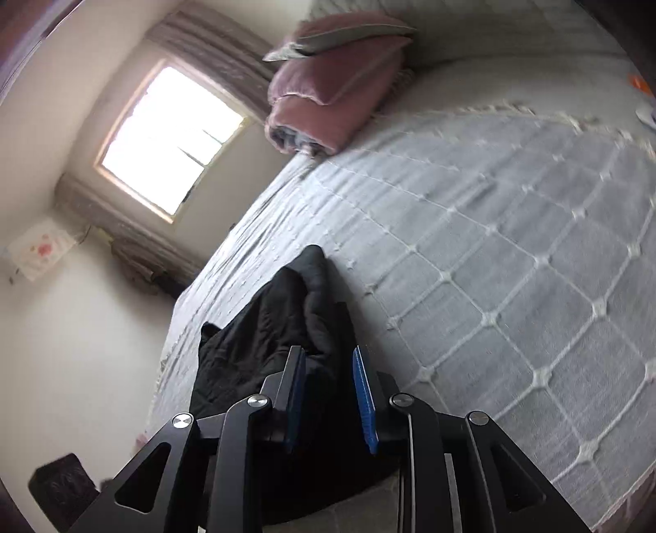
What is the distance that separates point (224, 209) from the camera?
7.684 ft

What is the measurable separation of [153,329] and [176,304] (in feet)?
1.748

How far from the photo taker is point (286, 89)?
0.687m

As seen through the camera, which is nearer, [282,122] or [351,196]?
[351,196]

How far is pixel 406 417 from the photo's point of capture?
70 millimetres

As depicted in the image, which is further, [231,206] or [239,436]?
[231,206]

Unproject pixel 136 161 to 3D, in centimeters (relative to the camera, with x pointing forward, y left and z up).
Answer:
(185.1, 200.4, 132.4)

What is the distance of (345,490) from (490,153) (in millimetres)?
423

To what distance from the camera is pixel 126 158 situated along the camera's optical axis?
5.858 feet

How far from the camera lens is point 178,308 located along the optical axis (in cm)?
156.5

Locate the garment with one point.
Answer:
[263, 340]

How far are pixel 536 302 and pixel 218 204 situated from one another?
8.647ft

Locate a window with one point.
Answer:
(172, 140)

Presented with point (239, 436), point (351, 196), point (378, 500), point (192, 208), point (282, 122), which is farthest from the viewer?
point (192, 208)

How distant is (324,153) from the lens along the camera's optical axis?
2.650ft

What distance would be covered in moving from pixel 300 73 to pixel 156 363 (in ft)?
7.415

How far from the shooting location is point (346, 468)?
17.5 cm

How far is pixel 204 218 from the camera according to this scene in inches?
91.87

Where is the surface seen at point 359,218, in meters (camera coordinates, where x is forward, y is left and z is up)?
(0.416, -0.054, 0.118)
